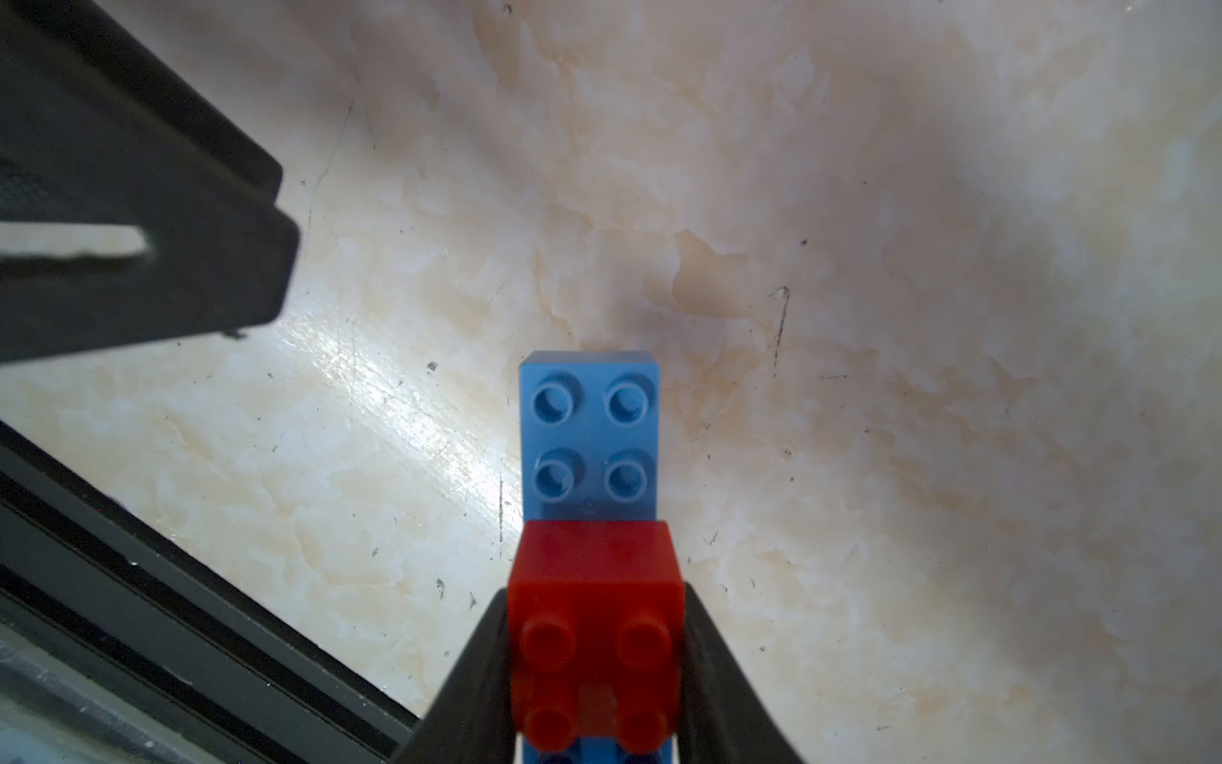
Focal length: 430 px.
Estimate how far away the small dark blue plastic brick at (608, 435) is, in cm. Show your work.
Physical size: about 3.0 cm
Edges: (521, 435), (657, 435)
Size in pixels = 657 - 521 = 136 px
Distance from the camera = focal length * physical size / size in pixels = 430 * 3.0 / 136 = 9.5 cm
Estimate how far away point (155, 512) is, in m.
0.17
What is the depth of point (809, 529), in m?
0.19
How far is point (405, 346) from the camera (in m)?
0.17
